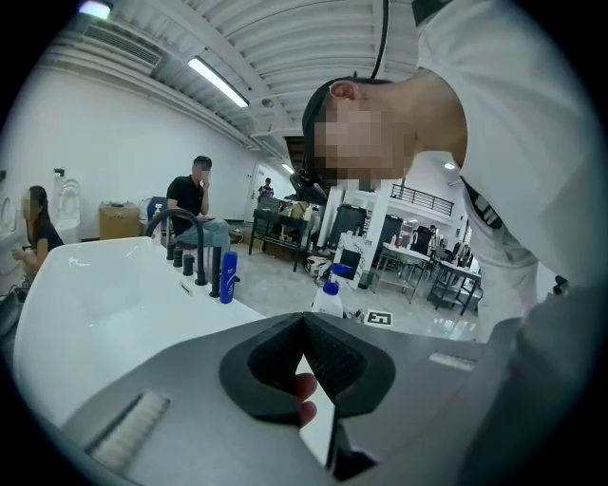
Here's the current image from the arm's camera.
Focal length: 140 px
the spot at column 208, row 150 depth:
9 ft
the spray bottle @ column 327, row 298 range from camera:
1 ft
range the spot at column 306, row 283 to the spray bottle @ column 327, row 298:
6 ft
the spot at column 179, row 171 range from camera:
7 ft
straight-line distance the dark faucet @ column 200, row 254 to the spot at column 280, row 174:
19 ft
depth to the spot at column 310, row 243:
9 ft
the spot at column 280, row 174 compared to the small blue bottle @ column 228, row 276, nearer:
The small blue bottle @ column 228, row 276
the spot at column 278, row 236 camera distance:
9 ft
